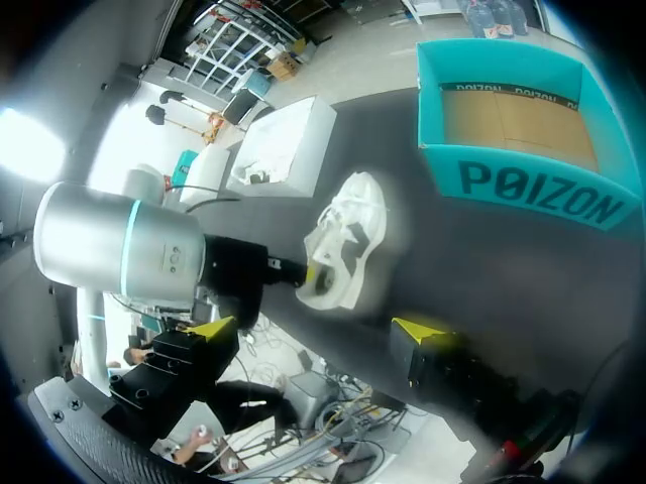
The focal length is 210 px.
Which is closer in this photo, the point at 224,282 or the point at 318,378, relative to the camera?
the point at 224,282

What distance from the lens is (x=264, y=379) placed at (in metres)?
1.62

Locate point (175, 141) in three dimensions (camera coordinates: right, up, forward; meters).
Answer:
(-2.826, 2.036, 3.224)

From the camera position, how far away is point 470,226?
29.8cm

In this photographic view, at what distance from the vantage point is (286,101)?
2354 millimetres

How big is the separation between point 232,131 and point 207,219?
312.2cm

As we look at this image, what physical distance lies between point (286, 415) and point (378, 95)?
1.53 meters

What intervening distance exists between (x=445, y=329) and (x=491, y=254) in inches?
5.83

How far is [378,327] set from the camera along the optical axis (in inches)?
14.84

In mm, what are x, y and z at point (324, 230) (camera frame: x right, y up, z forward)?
(15, 24, 393)

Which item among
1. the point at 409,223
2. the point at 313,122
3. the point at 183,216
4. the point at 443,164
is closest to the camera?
the point at 183,216

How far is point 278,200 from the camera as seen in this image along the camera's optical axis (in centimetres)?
66.2

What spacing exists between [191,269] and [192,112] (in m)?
4.85

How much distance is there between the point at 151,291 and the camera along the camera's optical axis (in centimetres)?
14.8

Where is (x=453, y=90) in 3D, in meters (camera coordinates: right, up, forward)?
(0.320, 0.357, 0.321)

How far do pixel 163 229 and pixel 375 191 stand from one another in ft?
1.18

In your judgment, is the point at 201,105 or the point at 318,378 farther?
the point at 201,105

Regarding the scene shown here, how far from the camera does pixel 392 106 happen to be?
1.450ft

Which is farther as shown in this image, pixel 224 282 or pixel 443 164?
pixel 443 164

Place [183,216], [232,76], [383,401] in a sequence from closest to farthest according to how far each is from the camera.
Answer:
[183,216] → [383,401] → [232,76]

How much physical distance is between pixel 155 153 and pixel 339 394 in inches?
182.49

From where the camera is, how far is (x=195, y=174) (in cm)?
104.6

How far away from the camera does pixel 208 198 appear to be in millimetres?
1076
